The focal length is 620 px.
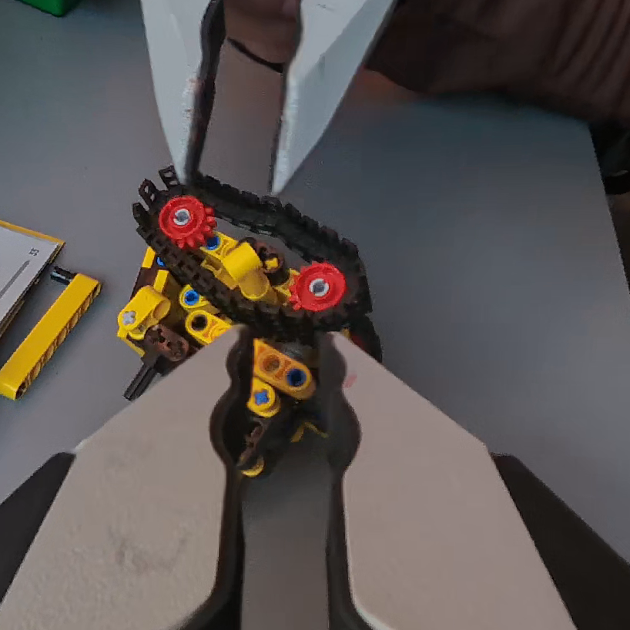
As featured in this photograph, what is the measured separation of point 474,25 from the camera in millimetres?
358

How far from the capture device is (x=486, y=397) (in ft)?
0.836

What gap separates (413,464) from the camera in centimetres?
9.2

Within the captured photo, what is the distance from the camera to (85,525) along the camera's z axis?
78 mm

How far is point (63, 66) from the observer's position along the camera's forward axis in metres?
0.305

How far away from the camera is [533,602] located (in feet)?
0.229

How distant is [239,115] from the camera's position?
323mm

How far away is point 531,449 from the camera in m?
0.245

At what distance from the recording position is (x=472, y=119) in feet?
1.281
